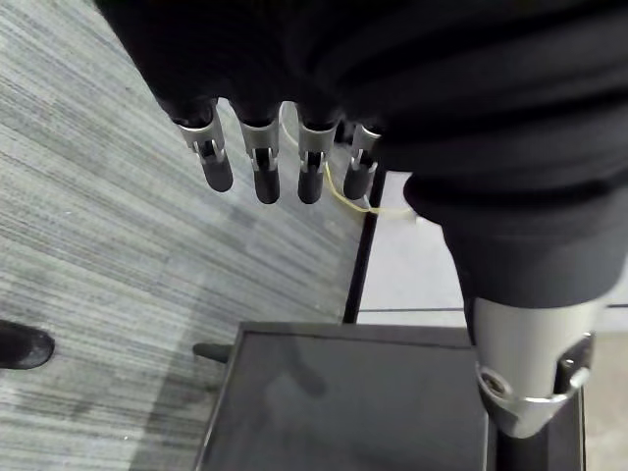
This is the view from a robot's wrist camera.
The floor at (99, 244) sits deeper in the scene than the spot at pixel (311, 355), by 0.250m.
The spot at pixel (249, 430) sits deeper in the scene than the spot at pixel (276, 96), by 0.257m.
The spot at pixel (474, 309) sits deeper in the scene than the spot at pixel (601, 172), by 0.037m.
